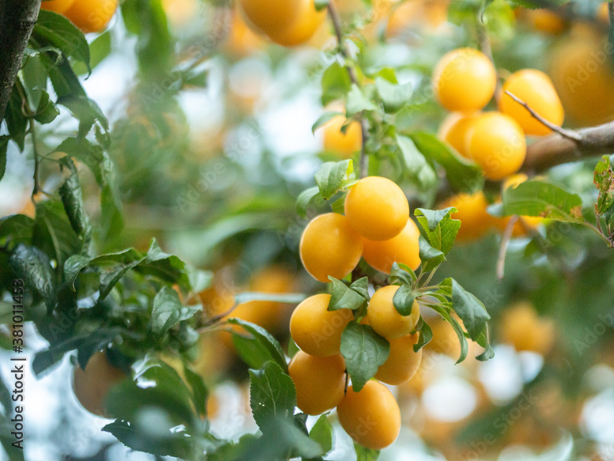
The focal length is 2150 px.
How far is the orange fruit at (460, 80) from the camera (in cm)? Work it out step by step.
Endpoints: (464, 47), (464, 113)
Actual size ≈ 3.0 cm
Size in the image = 113 - 47 = 66 px
Depth = focal length * actual size / size in the image = 2150 * 3.0 / 66 = 97.7 cm
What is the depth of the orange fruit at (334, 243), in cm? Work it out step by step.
Endpoints: (326, 213), (326, 282)
Actual size ≈ 2.9 cm
Size in the image = 282 - 213 = 69 px
Depth = focal length * actual size / size in the image = 2150 * 2.9 / 69 = 90.4 cm
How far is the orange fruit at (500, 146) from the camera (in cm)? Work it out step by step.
Endpoints: (496, 112), (496, 180)
Actual size ≈ 3.1 cm
Size in the image = 180 - 112 = 68 px
Depth = focal length * actual size / size in the image = 2150 * 3.1 / 68 = 98.0 cm
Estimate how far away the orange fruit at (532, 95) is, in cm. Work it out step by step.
Endpoints: (531, 69), (531, 135)
Actual size ≈ 3.1 cm
Size in the image = 135 - 69 = 66 px
Depth = focal length * actual size / size in the image = 2150 * 3.1 / 66 = 101.0 cm
